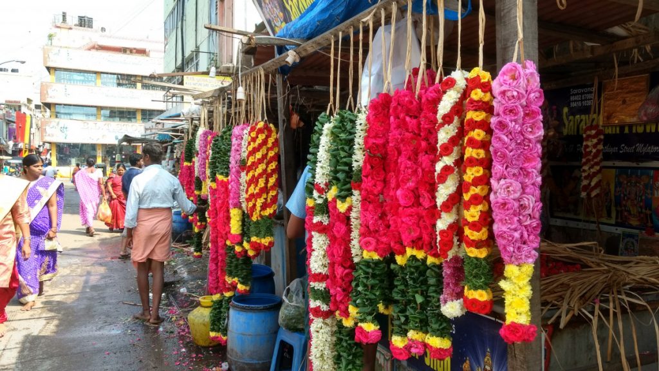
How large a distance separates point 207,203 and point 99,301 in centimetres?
202

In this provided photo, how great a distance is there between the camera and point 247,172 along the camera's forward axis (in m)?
4.22

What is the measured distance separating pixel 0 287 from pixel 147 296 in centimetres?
148

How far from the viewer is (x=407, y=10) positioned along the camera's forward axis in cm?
248

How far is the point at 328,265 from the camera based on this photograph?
9.48 feet

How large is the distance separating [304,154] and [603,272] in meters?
3.62

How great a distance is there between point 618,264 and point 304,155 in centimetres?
359

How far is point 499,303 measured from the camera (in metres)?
2.41

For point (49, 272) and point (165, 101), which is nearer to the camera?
point (49, 272)

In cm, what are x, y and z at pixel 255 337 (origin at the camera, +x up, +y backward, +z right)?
(-136, -408, -66)

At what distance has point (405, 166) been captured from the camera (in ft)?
7.20

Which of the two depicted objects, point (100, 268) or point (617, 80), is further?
point (100, 268)

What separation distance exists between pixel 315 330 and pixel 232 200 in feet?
5.98

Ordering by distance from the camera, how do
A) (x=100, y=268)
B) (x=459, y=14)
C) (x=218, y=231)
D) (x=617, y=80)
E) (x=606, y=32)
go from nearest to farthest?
(x=459, y=14)
(x=606, y=32)
(x=617, y=80)
(x=218, y=231)
(x=100, y=268)

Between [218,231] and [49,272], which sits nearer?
[218,231]

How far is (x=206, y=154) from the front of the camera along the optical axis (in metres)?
6.05

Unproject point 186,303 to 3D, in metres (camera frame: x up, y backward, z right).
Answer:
(-1.64, -6.41, -2.00)

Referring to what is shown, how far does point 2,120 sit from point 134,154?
2659 cm

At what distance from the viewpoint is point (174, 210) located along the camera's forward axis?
32.7 ft

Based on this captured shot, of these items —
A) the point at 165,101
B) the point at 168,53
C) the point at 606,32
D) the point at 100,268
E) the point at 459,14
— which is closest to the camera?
the point at 459,14

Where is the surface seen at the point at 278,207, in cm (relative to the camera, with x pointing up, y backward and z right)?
(-24, -514, -57)

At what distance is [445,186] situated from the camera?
76.9 inches

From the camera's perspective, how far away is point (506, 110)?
168cm
